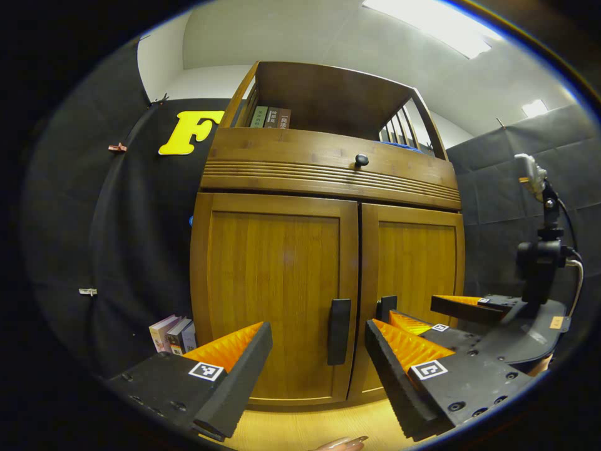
pixel (171, 292) depth (from camera):
62.5 cm.
pixel (275, 354) depth (from camera):
28.1 cm.
the round knob near (361, 160) depth (from camera):
33.5 cm.
